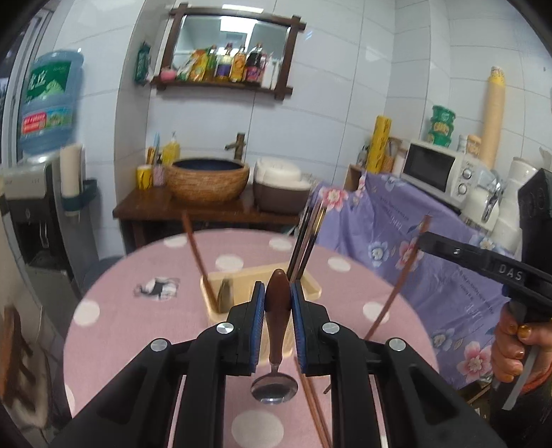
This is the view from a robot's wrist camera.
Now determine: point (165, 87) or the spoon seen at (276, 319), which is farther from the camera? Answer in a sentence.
Of point (165, 87) and the spoon seen at (276, 319), the more remote from the camera is point (165, 87).
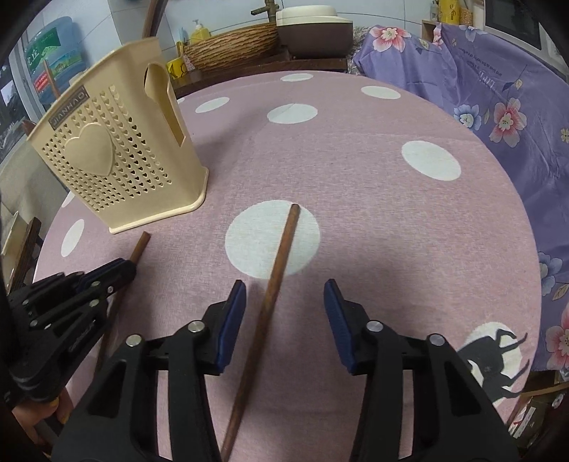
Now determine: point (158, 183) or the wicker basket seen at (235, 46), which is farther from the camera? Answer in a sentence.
Of point (158, 183) and the wicker basket seen at (235, 46), the more remote from the camera is the wicker basket seen at (235, 46).
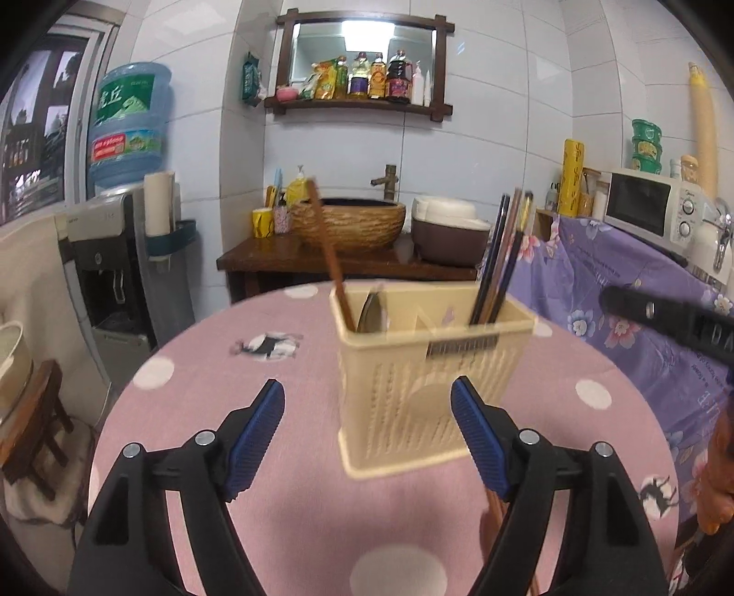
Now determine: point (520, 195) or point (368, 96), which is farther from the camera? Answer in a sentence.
Of point (520, 195) and point (368, 96), the more remote from the camera is point (368, 96).
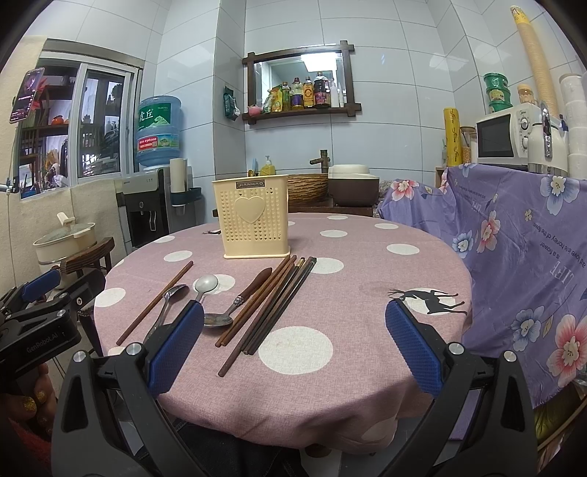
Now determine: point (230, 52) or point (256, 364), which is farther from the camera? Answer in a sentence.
Of point (230, 52) and point (256, 364), the more remote from the camera is point (230, 52).
